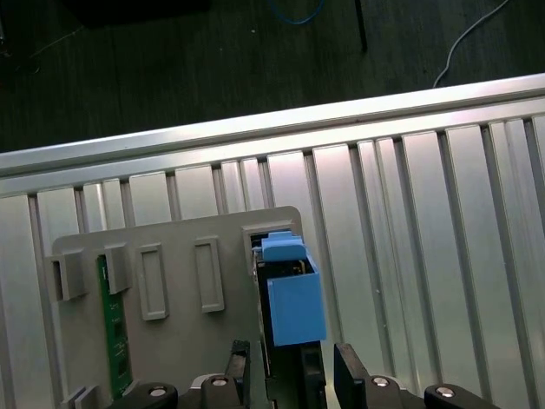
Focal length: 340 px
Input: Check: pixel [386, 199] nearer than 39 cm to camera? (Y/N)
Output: Y
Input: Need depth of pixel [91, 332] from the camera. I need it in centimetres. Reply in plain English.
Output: The camera sees pixel [91, 332] at a depth of 27.7 cm.
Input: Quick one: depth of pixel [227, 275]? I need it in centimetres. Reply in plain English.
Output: In this image, the depth of pixel [227, 275] is roughly 28.0 cm.
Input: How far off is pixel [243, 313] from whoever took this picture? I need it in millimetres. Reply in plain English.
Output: Pixel [243, 313] lies at roughly 279 mm from the camera.
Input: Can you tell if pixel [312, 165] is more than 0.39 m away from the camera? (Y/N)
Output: N
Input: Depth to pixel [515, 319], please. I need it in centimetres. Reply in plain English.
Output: The camera sees pixel [515, 319] at a depth of 29.6 cm.
